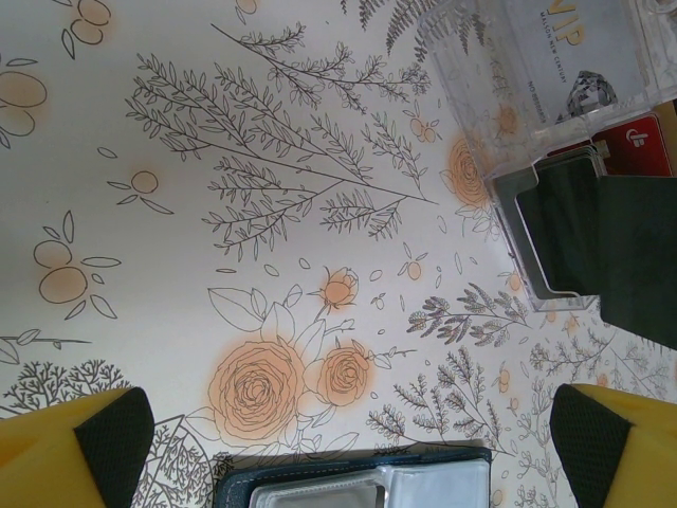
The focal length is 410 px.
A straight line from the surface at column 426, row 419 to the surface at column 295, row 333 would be 9.1cm long.
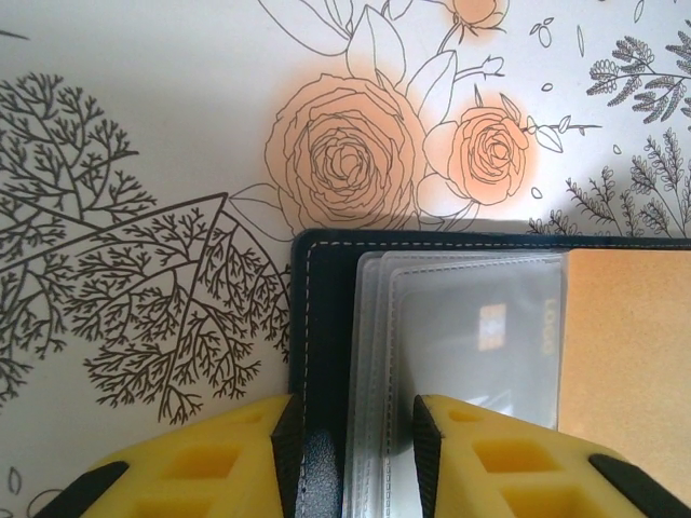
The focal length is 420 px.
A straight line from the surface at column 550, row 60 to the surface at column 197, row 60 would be 9.6cm long.
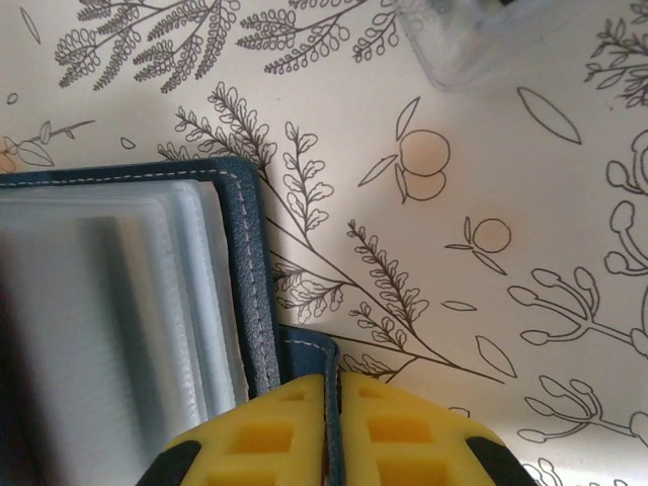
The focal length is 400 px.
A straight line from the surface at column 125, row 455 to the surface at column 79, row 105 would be 8.5cm long.
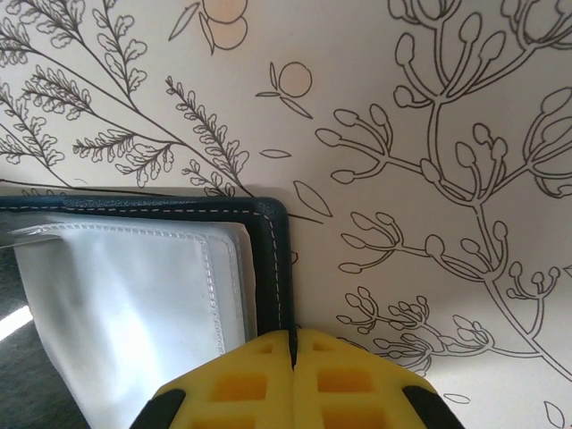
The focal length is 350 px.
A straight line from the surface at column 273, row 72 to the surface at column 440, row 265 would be 5.7cm long.
